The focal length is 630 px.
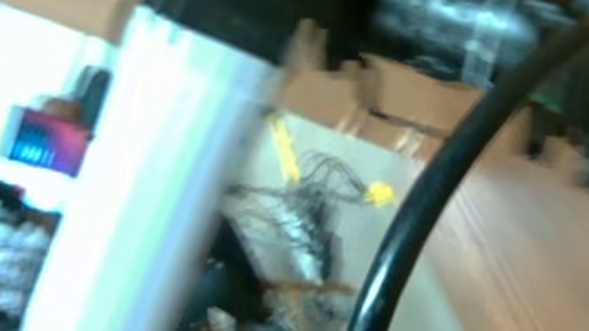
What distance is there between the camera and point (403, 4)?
10.82 inches

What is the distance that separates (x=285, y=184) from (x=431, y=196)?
3.336 meters

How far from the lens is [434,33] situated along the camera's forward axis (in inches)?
10.63

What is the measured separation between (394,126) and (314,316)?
188.8 cm

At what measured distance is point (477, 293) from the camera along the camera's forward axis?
71.9 centimetres

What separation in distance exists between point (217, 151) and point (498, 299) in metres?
0.512

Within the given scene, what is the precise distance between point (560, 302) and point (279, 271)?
2.534 metres

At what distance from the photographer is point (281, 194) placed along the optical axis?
133.91 inches

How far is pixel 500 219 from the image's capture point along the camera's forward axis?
717 mm

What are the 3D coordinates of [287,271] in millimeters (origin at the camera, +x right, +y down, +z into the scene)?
(-22, 507, 3029)

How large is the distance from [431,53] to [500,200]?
1.625 feet

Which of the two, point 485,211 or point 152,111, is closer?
point 152,111

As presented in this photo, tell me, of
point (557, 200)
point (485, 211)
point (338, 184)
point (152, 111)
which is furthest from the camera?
point (338, 184)

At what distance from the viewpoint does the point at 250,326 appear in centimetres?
226.5

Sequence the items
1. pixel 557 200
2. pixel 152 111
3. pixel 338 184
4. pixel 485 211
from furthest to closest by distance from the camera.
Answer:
1. pixel 338 184
2. pixel 485 211
3. pixel 557 200
4. pixel 152 111

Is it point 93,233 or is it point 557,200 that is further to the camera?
point 557,200

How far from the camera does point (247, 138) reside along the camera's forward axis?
0.915 feet

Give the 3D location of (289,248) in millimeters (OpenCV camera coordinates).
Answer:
(-13, 402, 3073)

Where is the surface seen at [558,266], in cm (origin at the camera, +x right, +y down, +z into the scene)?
(27.2, 10.4, 62.3)

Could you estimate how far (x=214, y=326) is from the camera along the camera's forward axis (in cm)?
215.6

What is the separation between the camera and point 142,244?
0.903ft

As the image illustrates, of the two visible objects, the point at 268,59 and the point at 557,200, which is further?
the point at 557,200

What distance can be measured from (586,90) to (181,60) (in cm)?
15.9
